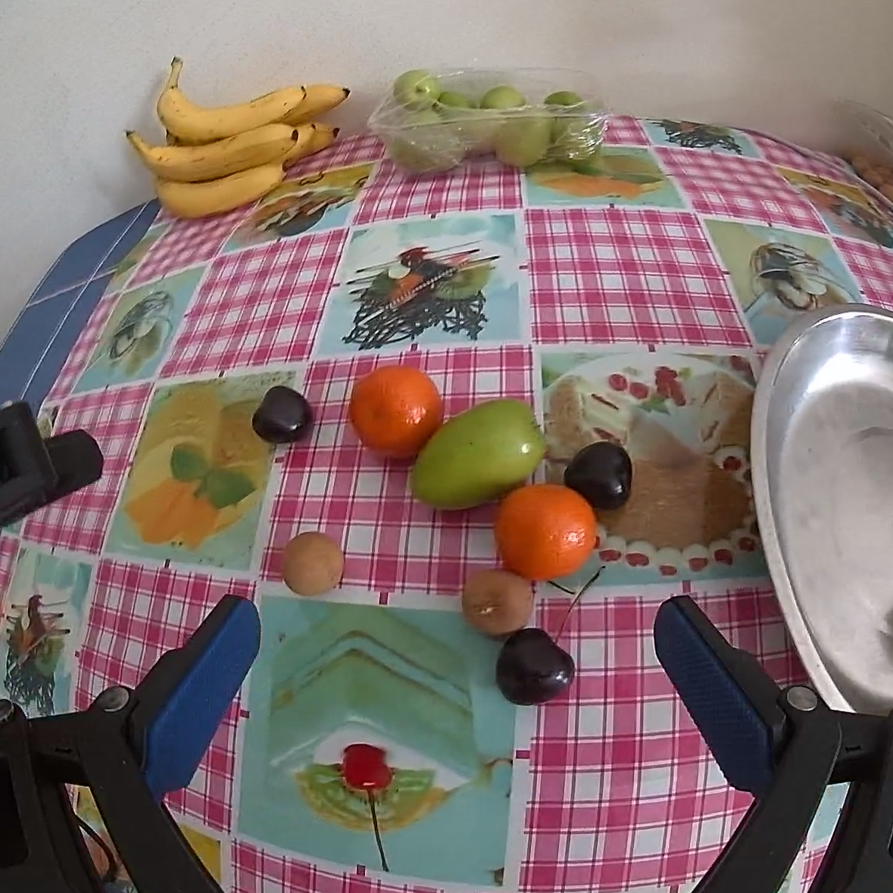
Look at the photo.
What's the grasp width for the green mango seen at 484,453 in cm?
Approximately 3.5 cm
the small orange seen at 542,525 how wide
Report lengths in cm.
Approximately 3.6 cm
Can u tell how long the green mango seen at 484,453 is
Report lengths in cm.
Approximately 5.5 cm
